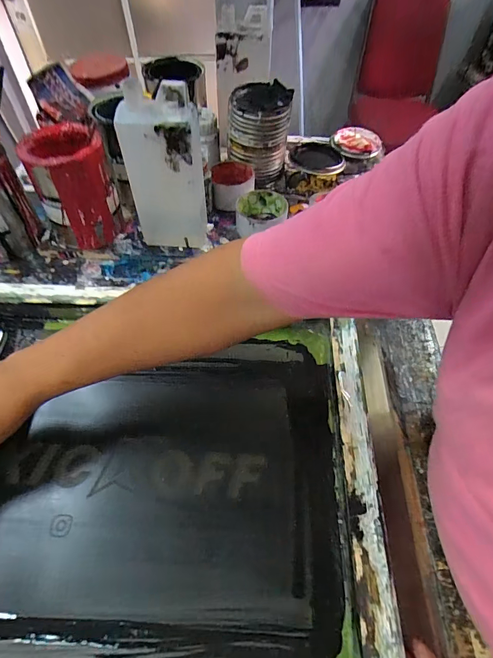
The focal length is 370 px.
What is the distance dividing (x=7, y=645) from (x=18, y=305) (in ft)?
1.20

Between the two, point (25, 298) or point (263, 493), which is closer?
point (263, 493)

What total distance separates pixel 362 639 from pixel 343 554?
0.07 meters

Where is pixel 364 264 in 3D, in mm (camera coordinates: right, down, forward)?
(81, -44, 257)

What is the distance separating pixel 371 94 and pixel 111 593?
2.59 m

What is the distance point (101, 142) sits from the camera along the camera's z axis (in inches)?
20.89

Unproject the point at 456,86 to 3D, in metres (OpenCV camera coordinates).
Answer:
(1.247, -1.437, 2.221)

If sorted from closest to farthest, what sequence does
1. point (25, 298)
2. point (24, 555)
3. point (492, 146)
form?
point (492, 146), point (24, 555), point (25, 298)

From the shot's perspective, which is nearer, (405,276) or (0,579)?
(405,276)

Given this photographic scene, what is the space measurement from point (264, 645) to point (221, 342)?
26.2 cm

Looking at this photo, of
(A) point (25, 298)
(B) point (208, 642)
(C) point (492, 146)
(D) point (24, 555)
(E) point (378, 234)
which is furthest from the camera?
(A) point (25, 298)

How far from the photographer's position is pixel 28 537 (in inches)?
14.49

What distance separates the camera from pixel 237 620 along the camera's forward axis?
33.3 centimetres

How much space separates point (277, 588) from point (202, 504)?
10.3 centimetres

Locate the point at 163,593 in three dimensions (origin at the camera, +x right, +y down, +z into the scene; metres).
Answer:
(-0.077, 0.242, 0.344)

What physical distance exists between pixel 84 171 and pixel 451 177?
0.46 metres

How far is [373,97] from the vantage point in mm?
2221

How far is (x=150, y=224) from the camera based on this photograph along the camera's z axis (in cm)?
56.5

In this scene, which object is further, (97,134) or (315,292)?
(97,134)

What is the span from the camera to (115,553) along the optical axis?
0.36 m

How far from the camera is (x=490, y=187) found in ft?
0.63

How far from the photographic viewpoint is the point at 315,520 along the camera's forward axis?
380 millimetres

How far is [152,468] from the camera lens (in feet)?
1.31
